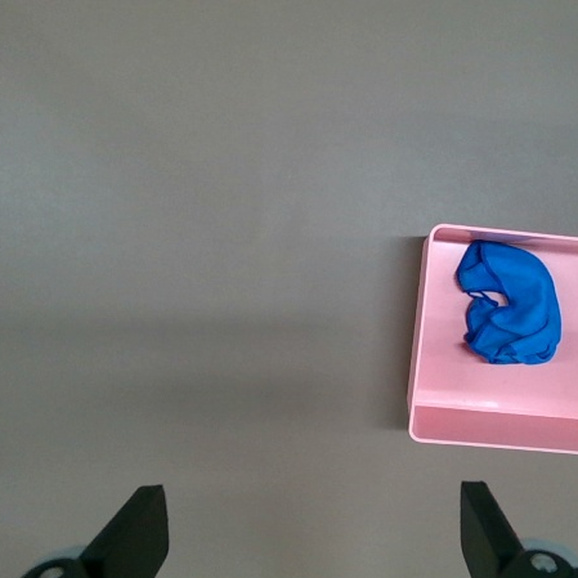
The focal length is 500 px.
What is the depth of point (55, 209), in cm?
63.6
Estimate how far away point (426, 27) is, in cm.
60.2
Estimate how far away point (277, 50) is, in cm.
60.8
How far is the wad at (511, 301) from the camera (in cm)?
59.8
